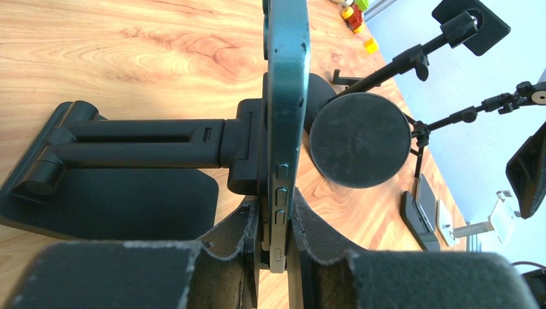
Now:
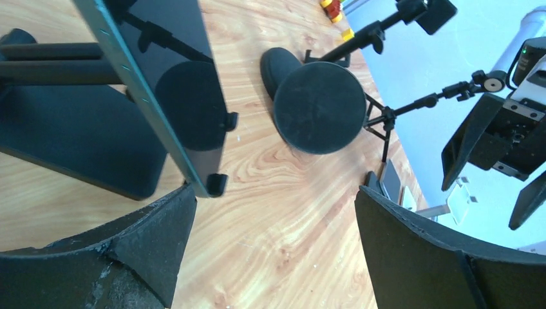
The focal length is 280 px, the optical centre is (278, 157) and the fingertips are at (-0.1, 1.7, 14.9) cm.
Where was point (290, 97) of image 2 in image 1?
[327, 130]
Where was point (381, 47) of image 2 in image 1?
[426, 74]
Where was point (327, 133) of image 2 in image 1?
[368, 166]
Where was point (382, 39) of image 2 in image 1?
[426, 65]
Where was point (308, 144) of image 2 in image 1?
[347, 178]
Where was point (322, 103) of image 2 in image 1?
[362, 136]
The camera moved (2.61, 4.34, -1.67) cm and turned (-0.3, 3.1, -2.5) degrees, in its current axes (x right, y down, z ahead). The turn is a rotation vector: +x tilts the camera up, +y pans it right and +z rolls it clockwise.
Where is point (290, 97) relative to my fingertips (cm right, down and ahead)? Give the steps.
Same point in image 1: (327, 130)
Lens distortion: small
With the camera's turn undone = (327, 130) rotated by (0.3, -3.1, 2.5) degrees = (313, 131)
Shift in y = 131 - 97 = 34 px
Pixels from centre = 131 - 157 = -26 px
Depth = (focal length * move down - pixels from centre * move ahead) / shift = (280 * 4.34 - (-26) * (-1.67)) / 34 = (1215.2 - 43.42) / 34 = 1171.78 / 34 = 34.5 cm
Right of the camera = (x - centre x) * depth / focal length = (290 - 278) * 34.5 / 280 = 1.5 cm
Down from the camera = (y - centre y) * depth / focal length = (97 - 157) * 34.5 / 280 = -7.4 cm
From the fingertips = (right, down, depth) - fingertips = (1.5, -7.4, 34.5) - (-0.1, 1.7, 14.9) = (1.6, -9.1, 19.6) cm
Between the fingers? no
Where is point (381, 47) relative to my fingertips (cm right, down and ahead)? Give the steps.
Same point in image 1: (426, 74)
Lens distortion: small
With the camera's turn undone = (426, 74) rotated by (0.3, -3.1, 2.5) degrees = (411, 81)
Shift in y = 81 - 47 = 34 px
Pixels from centre = 81 - 157 = -76 px
Depth = (focal length * move down - pixels from centre * move ahead) / shift = (280 * 4.34 - (-76) * (-1.67)) / 34 = (1215.2 - 126.92) / 34 = 1088.28 / 34 = 32.0 cm
Right of the camera ~ 12.0 cm
Down from the camera ~ -12.7 cm
From the fingertips = (right, down, depth) - fingertips = (12.0, -12.7, 32.0) - (-0.1, 1.7, 14.9) = (12.1, -14.4, 17.1) cm
Between the fingers? no
